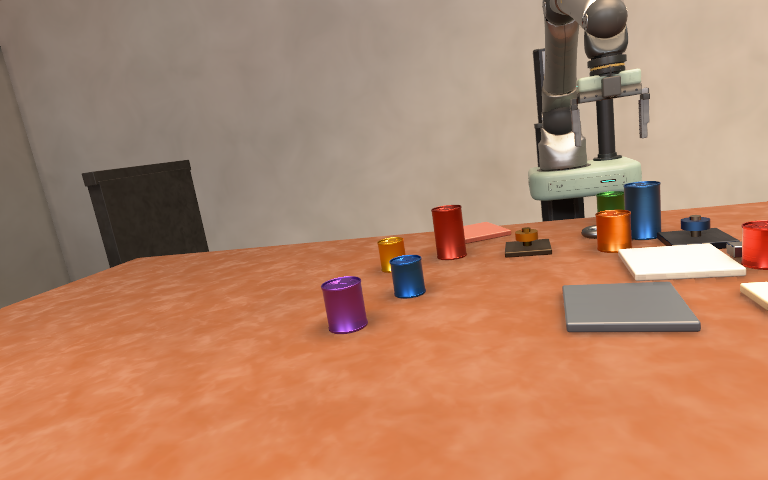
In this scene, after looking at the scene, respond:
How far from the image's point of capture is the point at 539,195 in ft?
4.938

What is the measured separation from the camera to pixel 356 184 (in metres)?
3.266

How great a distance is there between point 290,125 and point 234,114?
440mm

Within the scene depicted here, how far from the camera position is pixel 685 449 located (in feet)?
1.068

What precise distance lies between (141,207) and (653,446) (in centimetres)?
159.1

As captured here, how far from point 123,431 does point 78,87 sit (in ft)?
13.394

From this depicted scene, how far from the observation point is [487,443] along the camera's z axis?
1.188 ft

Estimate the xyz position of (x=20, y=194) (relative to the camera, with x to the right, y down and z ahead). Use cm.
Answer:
(-293.7, -36.8, 381.9)

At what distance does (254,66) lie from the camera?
3.253m

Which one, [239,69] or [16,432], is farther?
[239,69]

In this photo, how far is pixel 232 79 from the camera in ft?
10.887

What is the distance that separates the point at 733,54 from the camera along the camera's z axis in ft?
8.313

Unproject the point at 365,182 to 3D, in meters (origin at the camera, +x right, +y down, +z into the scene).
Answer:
(-0.127, -0.395, 3.245)

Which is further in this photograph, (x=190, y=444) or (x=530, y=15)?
(x=530, y=15)

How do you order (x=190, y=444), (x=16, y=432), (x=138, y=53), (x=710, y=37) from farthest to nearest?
(x=138, y=53)
(x=710, y=37)
(x=16, y=432)
(x=190, y=444)

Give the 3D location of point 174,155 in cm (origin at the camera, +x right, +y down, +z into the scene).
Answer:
(-159.1, -64.2, 359.0)

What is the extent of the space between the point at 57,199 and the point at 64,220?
0.183 metres

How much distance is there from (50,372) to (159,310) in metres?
0.221

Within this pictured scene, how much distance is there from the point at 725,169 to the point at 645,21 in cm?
94.5

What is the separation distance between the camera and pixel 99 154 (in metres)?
3.768

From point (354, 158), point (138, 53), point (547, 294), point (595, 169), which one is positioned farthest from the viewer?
point (138, 53)

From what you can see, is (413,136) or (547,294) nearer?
(547,294)

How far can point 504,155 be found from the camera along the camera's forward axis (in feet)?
9.726
